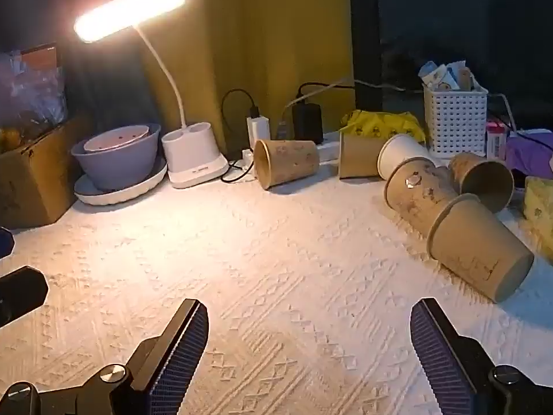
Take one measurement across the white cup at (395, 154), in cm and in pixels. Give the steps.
Physical span ~ 6.4 cm
Opposite edges: (377, 163), (420, 144)
Span in the image = sqrt((420 - 377)**2 + (163 - 144)**2) = 47 px
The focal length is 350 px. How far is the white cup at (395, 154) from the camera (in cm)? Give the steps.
Depth = focal length * physical span / span in the image = 350 * 6.4 / 47 = 47.7 cm
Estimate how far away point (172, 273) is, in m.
0.356
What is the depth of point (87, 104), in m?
0.584
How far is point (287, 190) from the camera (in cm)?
51.2
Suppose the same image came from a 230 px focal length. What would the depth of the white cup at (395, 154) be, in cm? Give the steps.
Depth = focal length * physical span / span in the image = 230 * 6.4 / 47 = 31.3 cm
